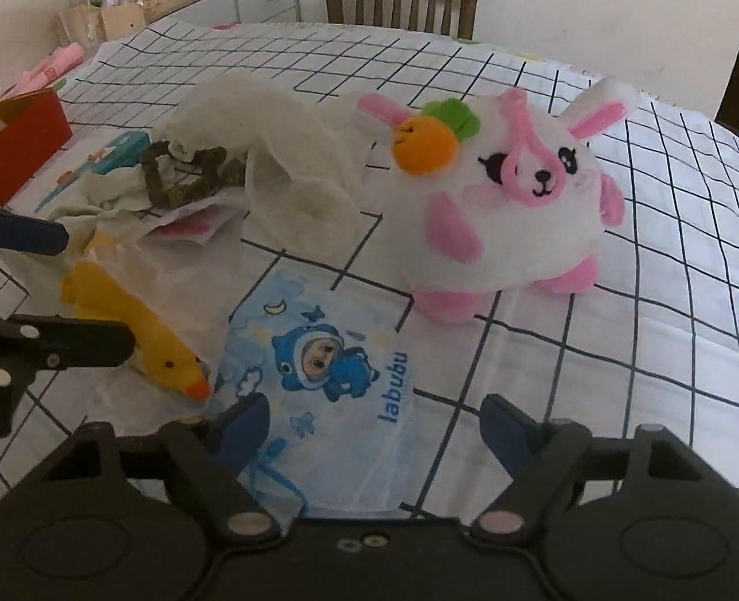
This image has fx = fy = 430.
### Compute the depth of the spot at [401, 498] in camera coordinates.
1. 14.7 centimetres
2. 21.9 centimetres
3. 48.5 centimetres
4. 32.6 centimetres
1.

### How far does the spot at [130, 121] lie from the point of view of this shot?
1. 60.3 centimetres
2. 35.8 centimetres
2.

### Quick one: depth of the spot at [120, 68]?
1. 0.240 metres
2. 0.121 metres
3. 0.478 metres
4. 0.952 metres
3.

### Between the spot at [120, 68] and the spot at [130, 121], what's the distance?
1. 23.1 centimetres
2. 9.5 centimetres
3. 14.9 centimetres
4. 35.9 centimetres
1.

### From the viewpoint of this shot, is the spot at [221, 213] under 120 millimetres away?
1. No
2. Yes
1.

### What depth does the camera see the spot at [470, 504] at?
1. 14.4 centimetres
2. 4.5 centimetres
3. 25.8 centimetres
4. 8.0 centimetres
1.

